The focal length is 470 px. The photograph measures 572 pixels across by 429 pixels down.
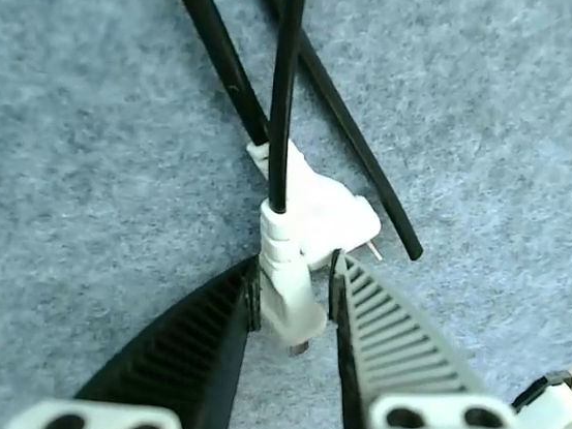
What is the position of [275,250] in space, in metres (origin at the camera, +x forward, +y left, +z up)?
(0.116, 0.003, -0.009)

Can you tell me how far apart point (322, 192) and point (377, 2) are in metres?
0.046

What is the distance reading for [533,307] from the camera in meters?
0.179

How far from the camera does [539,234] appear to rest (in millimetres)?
155

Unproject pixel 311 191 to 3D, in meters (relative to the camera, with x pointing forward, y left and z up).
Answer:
(0.118, -0.007, 0.006)

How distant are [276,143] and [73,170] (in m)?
0.048

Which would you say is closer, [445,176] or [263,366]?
[445,176]

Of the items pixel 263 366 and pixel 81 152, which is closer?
pixel 81 152

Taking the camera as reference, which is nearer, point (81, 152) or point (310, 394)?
point (81, 152)

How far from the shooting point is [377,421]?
0.074 metres

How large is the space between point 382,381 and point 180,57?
76 millimetres

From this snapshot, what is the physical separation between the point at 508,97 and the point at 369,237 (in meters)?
0.051

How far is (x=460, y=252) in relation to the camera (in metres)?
0.152

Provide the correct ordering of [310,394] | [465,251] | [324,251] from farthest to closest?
[310,394], [465,251], [324,251]

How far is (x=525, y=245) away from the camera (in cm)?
15.6

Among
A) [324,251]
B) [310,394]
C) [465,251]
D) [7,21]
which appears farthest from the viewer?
[310,394]

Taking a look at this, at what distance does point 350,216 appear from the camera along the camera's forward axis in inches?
4.87

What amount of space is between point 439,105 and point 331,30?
36 millimetres

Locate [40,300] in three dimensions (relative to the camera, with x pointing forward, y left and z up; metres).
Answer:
(0.127, 0.066, -0.023)

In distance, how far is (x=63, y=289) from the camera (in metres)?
0.127

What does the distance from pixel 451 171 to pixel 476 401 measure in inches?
2.77

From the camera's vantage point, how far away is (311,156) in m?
0.119

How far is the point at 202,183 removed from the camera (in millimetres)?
117
